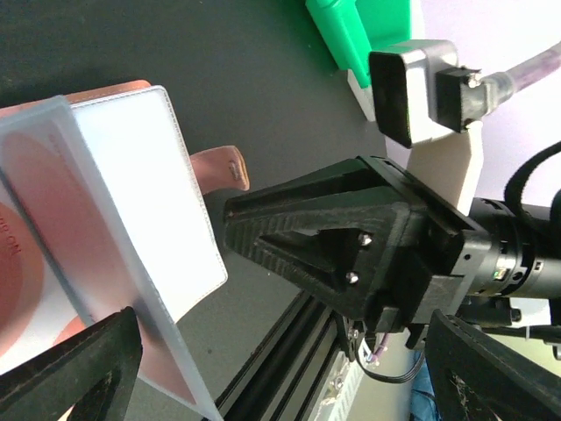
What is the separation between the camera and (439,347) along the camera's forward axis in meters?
0.085

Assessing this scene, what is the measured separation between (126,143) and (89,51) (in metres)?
0.043

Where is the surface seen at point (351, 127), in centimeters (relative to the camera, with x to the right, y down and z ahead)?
(8.6, -10.6, 42.6)

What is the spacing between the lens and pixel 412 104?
14.2cm

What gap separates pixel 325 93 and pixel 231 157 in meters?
0.232

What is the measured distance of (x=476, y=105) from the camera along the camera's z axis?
136mm

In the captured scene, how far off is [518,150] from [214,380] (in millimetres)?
608

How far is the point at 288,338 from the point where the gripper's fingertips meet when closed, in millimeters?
193

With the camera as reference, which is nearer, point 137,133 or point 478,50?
point 137,133

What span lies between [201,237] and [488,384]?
0.402 feet

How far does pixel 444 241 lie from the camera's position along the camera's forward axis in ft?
0.463

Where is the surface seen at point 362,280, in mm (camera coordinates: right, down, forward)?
(38, 31, 161)

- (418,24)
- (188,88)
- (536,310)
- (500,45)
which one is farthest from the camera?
(500,45)

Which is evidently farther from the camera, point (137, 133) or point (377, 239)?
point (377, 239)

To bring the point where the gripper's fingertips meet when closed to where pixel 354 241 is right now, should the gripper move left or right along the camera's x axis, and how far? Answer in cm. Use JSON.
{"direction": "right", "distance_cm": 3.3}

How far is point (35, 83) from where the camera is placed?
118mm

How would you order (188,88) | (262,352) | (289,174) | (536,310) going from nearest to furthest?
(188,88), (262,352), (289,174), (536,310)

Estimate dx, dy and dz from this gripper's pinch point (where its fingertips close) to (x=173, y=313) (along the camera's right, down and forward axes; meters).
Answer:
(-0.047, 0.010, 0.051)

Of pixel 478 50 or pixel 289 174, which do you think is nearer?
pixel 289 174

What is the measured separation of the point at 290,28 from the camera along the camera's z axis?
0.961 ft

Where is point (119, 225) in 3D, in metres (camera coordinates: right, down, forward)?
(-0.039, 0.003, 0.083)

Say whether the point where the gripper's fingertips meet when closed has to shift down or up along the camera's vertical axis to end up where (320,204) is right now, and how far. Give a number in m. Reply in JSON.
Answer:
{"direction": "up", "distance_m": 0.037}

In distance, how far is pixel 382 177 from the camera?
17.1 centimetres

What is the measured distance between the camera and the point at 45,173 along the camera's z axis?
8.8 cm

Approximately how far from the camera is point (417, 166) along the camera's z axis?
17.6 centimetres

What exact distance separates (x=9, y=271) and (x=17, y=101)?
0.186ft

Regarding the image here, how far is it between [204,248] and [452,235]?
0.353 ft
